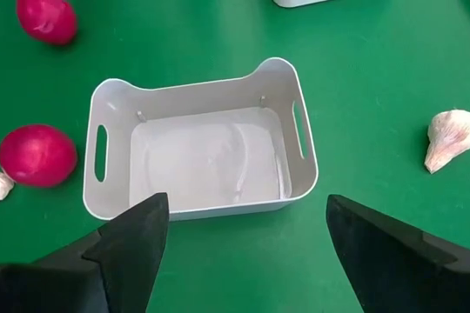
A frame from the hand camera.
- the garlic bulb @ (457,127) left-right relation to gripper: Right
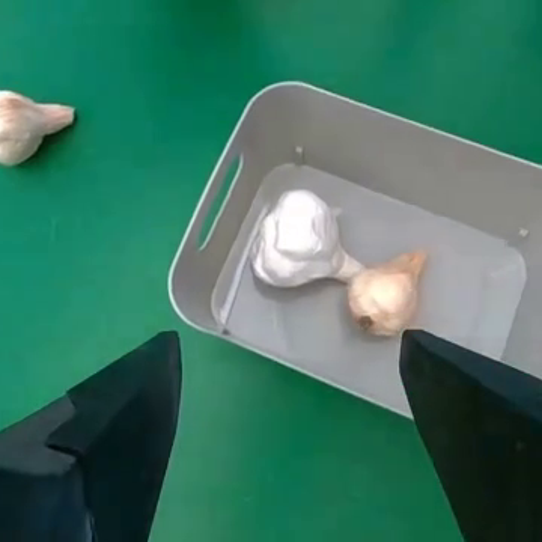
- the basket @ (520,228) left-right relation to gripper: Right
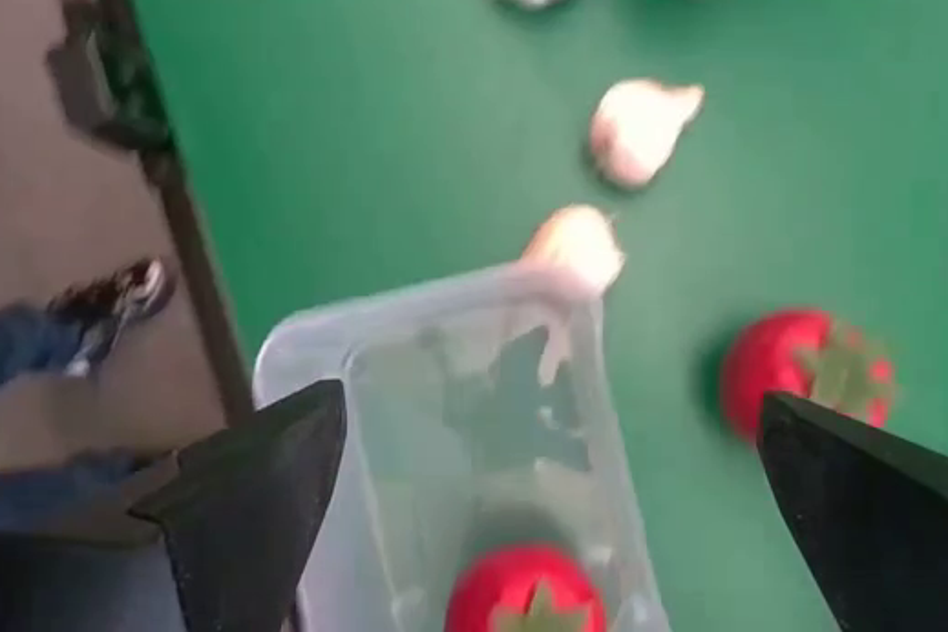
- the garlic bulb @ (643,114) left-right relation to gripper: Right
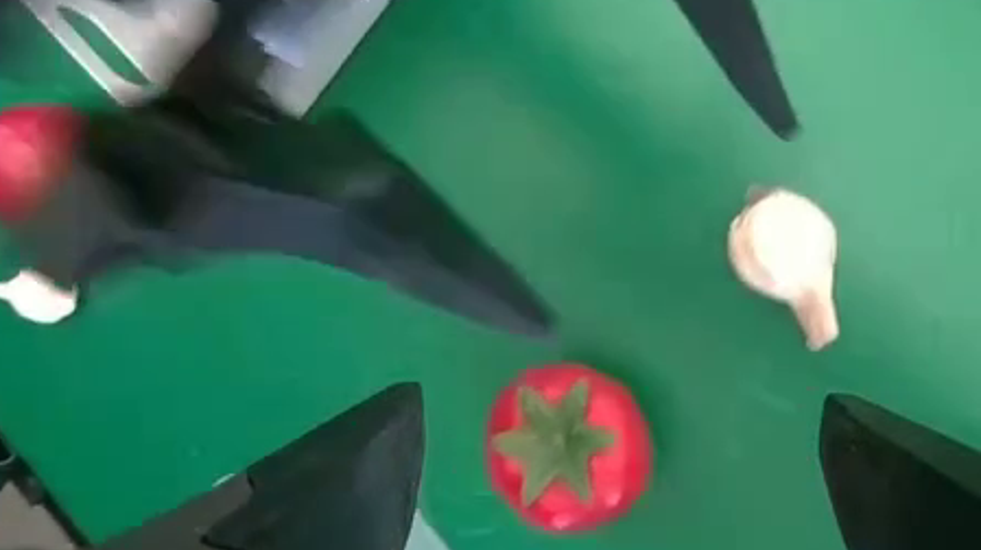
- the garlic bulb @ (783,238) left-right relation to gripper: Right
